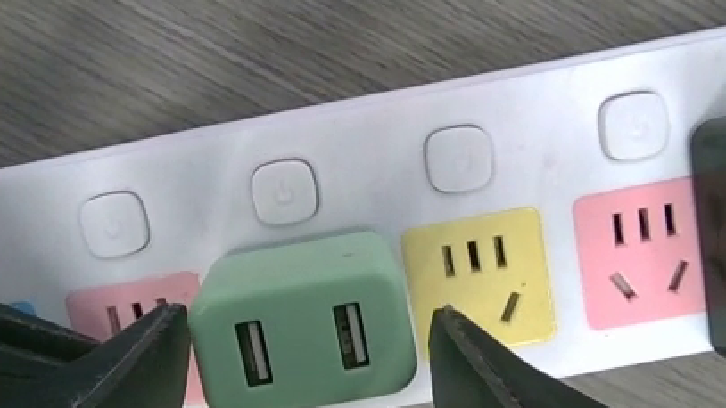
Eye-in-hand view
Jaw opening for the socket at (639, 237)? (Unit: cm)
2.9cm.
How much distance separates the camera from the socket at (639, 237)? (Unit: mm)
167mm.
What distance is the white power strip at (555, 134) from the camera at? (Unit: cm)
16.4cm.
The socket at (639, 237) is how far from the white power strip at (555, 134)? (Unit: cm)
3.3cm.
